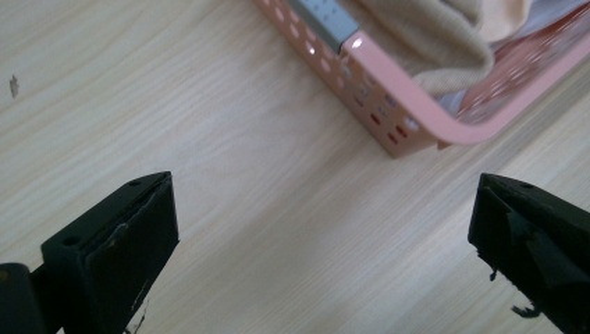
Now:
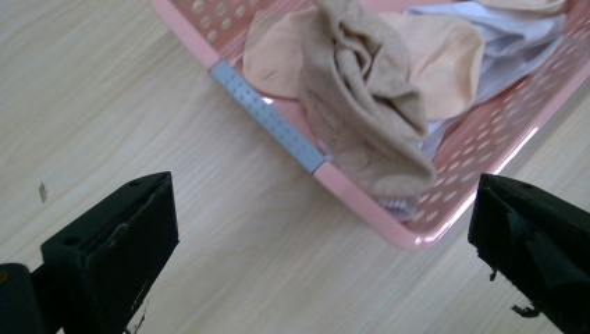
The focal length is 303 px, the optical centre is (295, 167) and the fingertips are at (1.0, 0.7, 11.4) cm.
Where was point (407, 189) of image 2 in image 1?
[452, 83]
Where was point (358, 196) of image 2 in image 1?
[397, 76]
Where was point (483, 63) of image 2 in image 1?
out of view
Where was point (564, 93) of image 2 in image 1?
out of view
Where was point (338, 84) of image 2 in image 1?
out of view
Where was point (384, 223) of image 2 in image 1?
[430, 113]
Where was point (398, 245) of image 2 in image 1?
[447, 140]
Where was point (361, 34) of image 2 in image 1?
out of view
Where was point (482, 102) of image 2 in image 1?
[529, 35]
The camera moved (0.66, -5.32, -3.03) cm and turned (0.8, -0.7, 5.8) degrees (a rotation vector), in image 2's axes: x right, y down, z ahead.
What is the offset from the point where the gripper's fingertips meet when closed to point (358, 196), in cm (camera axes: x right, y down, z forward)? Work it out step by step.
Match in image 1: (397, 76)
Lens distortion: small
With the camera's turn undone = (397, 76) rotated by (-0.8, 0.7, -5.8) degrees = (391, 70)
Disparity in y = 70 - 196 = -126 px
Pixels from centre = 70 - 167 = -97 px
Depth = (focal length * move down - pixels from centre * move ahead) / disparity = (303 * (-5.32) - (-97) * (-3.03)) / (-126) = (-1611.96 - 293.91) / (-126) = -1905.87 / (-126) = 15.1 cm
Right of the camera = (x - centre x) * depth / focal length = (358 - 295) * 15.1 / 303 = 3.1 cm
Down from the camera = (y - centre y) * depth / focal length = (196 - 167) * 15.1 / 303 = 1.4 cm
From the fingertips = (right, down, depth) - fingertips = (3.1, 1.4, 15.1) - (1.0, 0.7, 11.4) = (2.1, 0.7, 3.7) cm
Would closing now pinch that exact spot? no
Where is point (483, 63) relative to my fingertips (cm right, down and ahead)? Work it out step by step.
Match in image 1: out of view, so can't triangulate
Estimated depth: about 23.2 cm
Right of the camera: about 14.6 cm
Down from the camera: about -8.0 cm
From the fingertips = (right, down, depth) - fingertips = (14.6, -8.0, 23.2) - (1.0, 0.7, 11.4) = (13.6, -8.7, 11.8) cm
Would closing now pinch that exact spot? no
